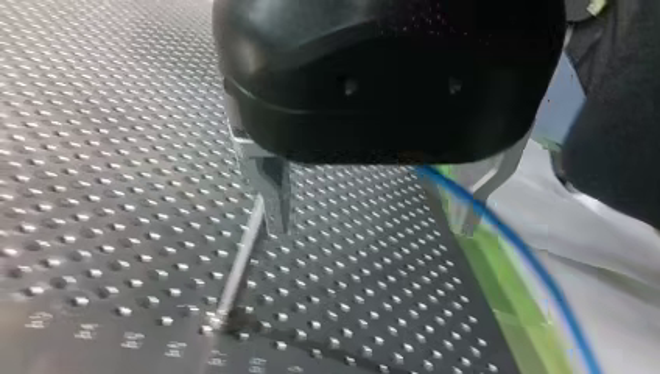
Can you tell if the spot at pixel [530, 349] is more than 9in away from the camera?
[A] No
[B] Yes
[B]
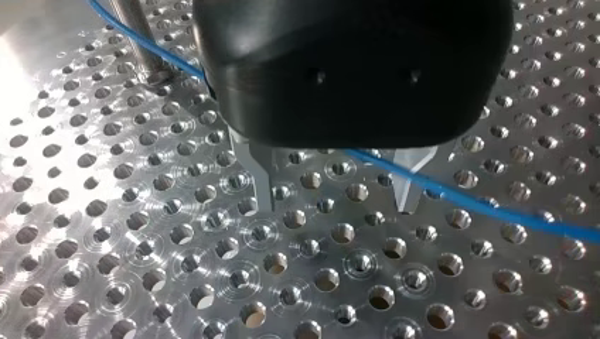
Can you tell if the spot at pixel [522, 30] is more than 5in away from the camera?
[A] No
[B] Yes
[B]
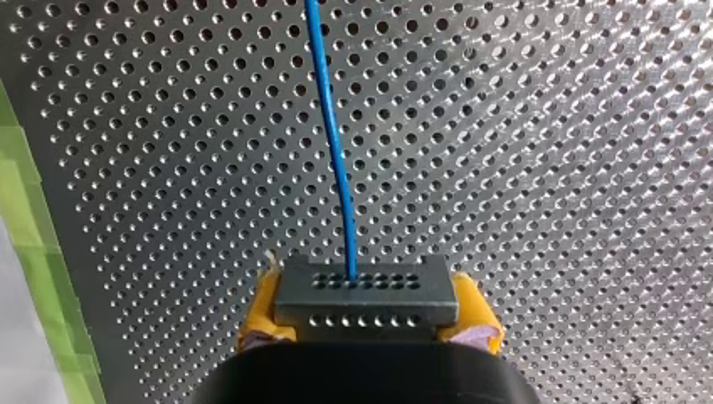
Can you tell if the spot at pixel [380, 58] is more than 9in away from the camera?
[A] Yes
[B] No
[A]
